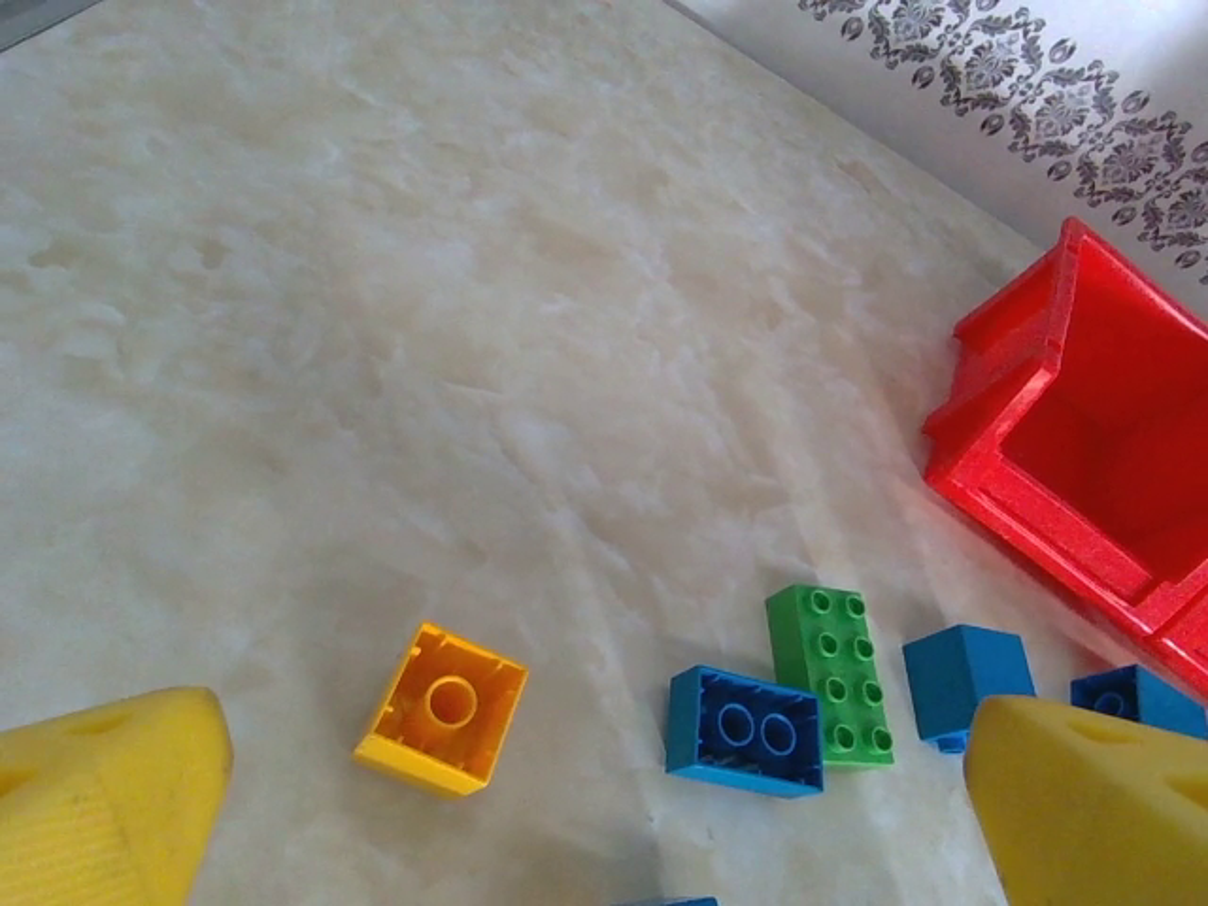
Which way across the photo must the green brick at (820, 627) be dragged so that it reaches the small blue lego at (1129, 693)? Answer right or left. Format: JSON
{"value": "right"}
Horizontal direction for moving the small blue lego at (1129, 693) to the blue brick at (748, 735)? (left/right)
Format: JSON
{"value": "left"}
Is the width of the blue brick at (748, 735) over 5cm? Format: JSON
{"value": false}
